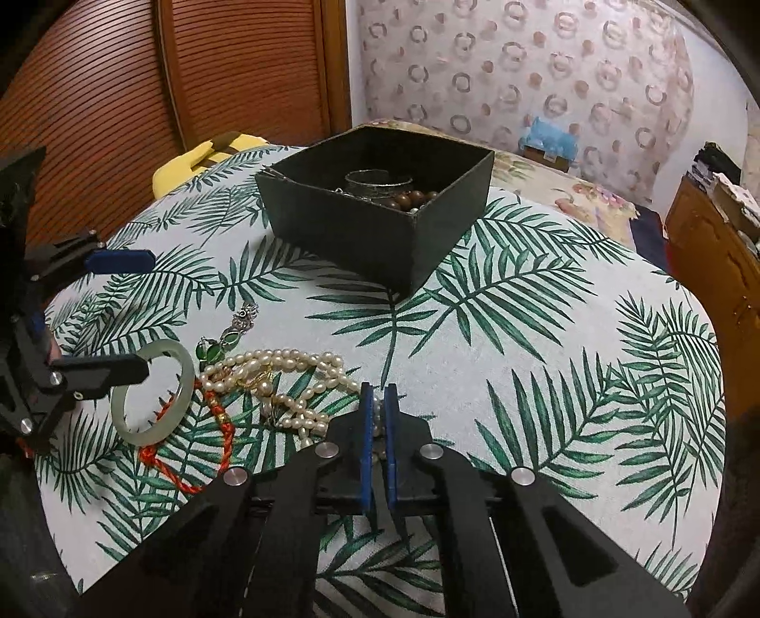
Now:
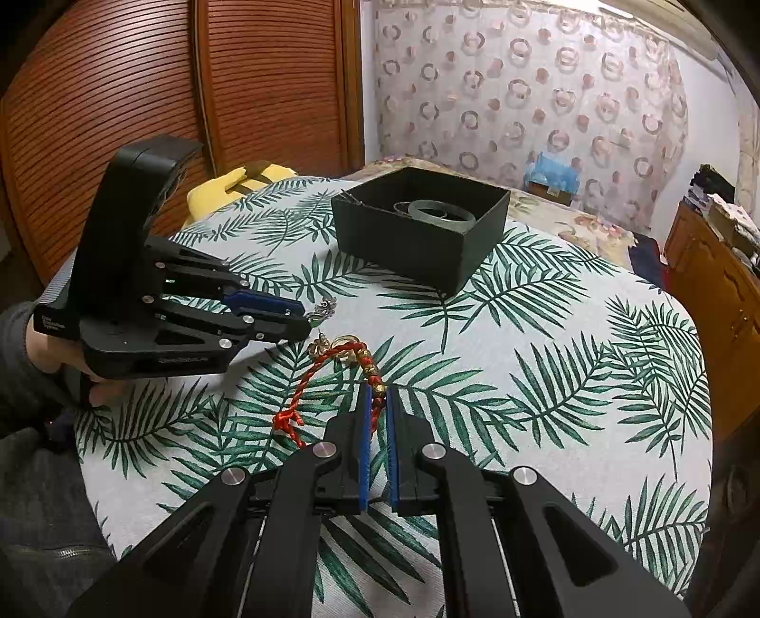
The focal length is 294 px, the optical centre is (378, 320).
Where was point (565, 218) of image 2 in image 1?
[562, 185]
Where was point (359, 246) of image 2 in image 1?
[292, 232]
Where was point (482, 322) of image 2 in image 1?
[445, 338]
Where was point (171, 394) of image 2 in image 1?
[98, 426]
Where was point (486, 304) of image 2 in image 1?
[453, 310]
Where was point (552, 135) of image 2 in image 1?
[549, 100]
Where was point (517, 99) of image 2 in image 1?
[512, 62]
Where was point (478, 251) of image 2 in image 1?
[444, 233]
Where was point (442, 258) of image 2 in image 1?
[388, 249]
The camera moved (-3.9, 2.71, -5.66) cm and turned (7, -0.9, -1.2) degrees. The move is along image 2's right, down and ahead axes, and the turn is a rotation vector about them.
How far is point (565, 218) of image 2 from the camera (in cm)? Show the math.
In image 1: (562, 185)
Lens distortion: too large to triangulate
Depth ≈ 100.8 cm
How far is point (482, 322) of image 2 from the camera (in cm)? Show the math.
In image 1: (445, 338)
Lens distortion: small
Corrected for the turn = (445, 338) rotated by (-7, 0.9, 1.2) degrees = (450, 376)
Disparity in y = 376 − 322 = 54 px
Pixels from centre = 376 − 320 = 56 px
Depth = (focal length × move down − pixels from centre × move ahead) / disparity = (294 × 2.71 − 56 × (-5.66)) / 54 = (796.74 − (-316.96)) / 54 = 1113.7 / 54 = 20.6 cm
